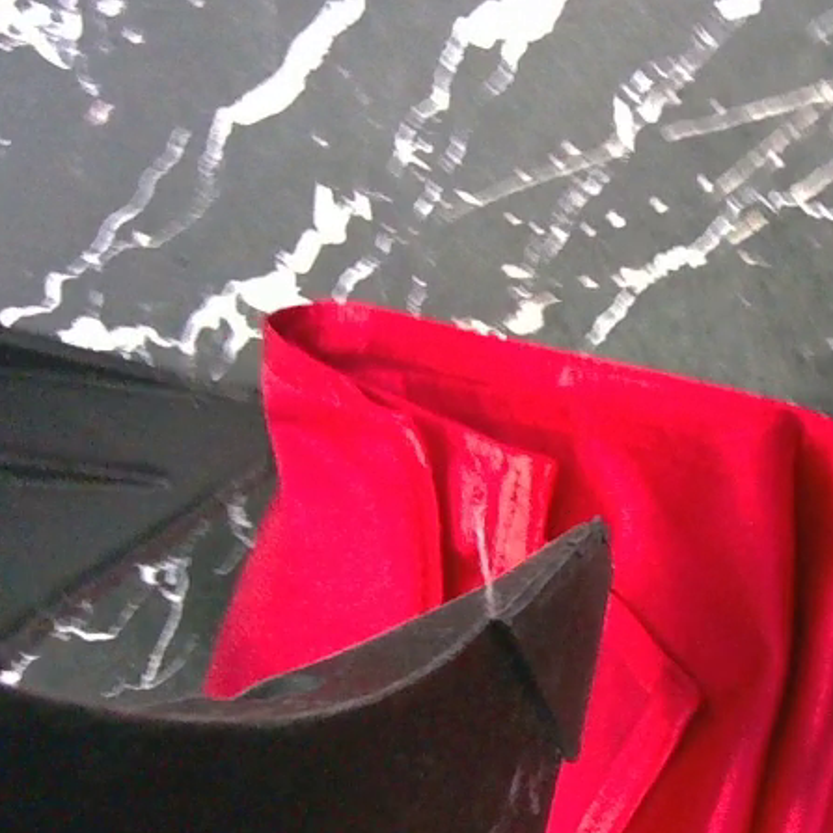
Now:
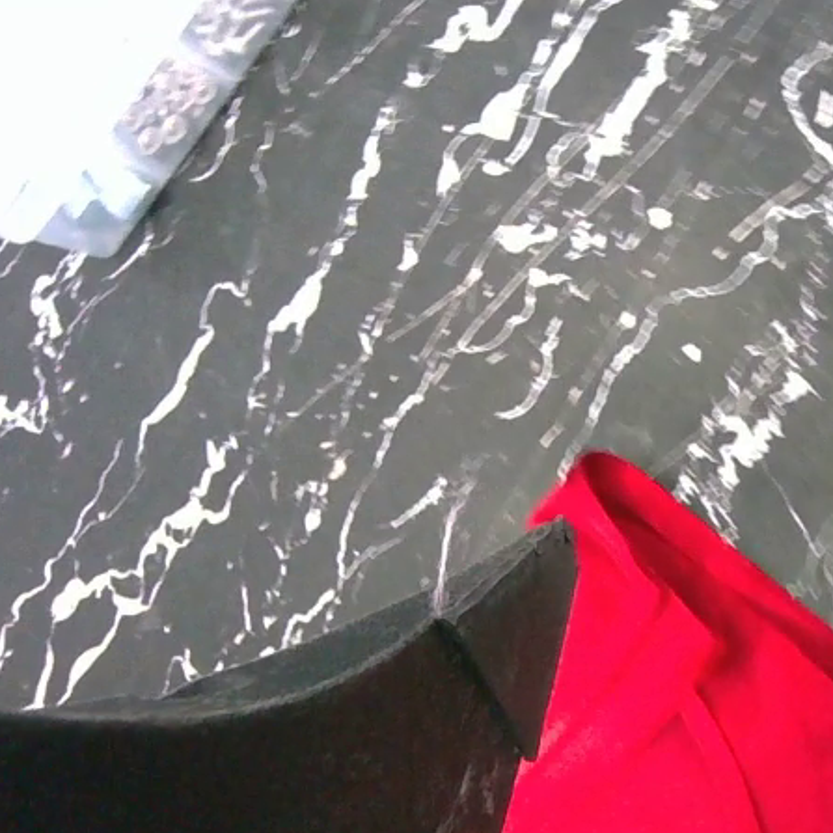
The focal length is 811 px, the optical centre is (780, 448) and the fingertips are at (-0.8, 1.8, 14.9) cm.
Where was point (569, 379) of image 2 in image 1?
out of view
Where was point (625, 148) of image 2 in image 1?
out of view
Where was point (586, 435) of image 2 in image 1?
out of view
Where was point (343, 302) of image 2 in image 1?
[601, 35]
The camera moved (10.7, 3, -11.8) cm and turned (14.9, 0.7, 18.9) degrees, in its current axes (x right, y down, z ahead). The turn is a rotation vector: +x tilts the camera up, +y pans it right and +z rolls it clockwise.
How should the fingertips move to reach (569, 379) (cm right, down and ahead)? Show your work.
In image 1: out of view, so can't triangulate
Depth: about 27.5 cm
Right of the camera = (x - centre x) * depth / focal length = (569 - 780) * 27.5 / 811 = -7.2 cm
Down from the camera = (y - centre y) * depth / focal length = (379 - 448) * 27.5 / 811 = -2.3 cm
Offset = (right, down, depth) - fingertips = (-7.2, -2.3, 27.5) - (-0.8, 1.8, 14.9) = (-6.4, -4.1, 12.6) cm
Between the fingers? no
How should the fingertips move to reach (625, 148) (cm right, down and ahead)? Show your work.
In image 1: out of view, so can't triangulate
Depth: about 27.9 cm
Right of the camera = (x - centre x) * depth / focal length = (625 - 780) * 27.9 / 811 = -5.3 cm
Down from the camera = (y - centre y) * depth / focal length = (148 - 448) * 27.9 / 811 = -10.3 cm
Offset = (right, down, depth) - fingertips = (-5.3, -10.3, 27.9) - (-0.8, 1.8, 14.9) = (-4.5, -12.1, 13.0) cm
Between the fingers? no
